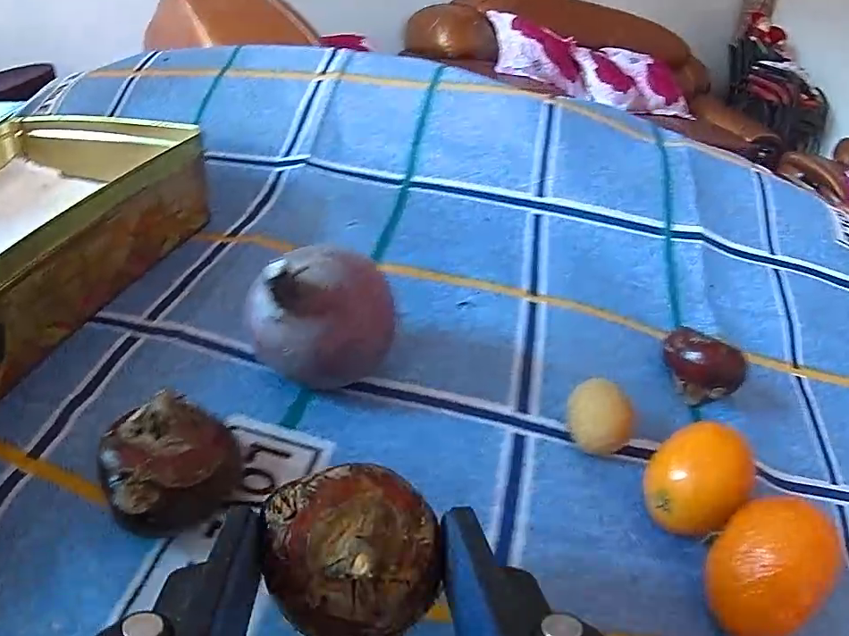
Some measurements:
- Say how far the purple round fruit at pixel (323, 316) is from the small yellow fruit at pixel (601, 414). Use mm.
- It's about 97mm.
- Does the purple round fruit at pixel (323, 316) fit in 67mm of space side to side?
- Yes.
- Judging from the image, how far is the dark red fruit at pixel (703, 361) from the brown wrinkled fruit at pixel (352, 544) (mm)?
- I get 167mm.
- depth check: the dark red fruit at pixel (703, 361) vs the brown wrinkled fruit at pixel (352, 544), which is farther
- Farther: the dark red fruit
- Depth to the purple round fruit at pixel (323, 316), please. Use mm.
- The camera is 167mm from the purple round fruit at pixel (323, 316).
